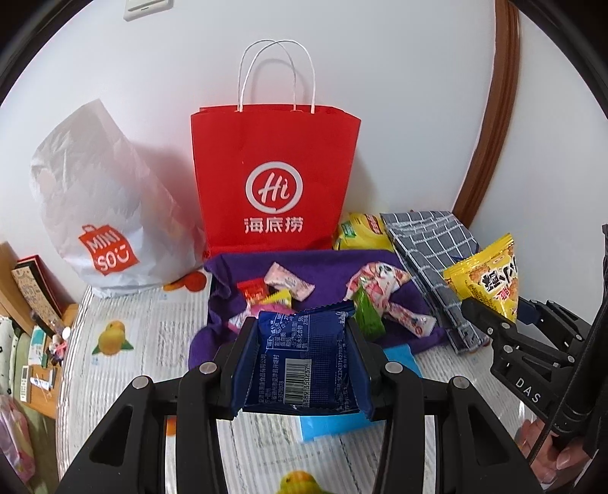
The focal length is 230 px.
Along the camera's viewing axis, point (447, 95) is 35 cm out.
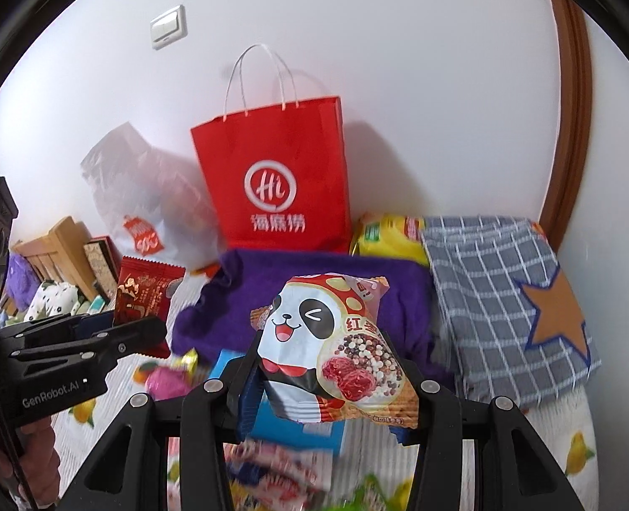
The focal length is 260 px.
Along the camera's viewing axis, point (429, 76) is 32 cm out.
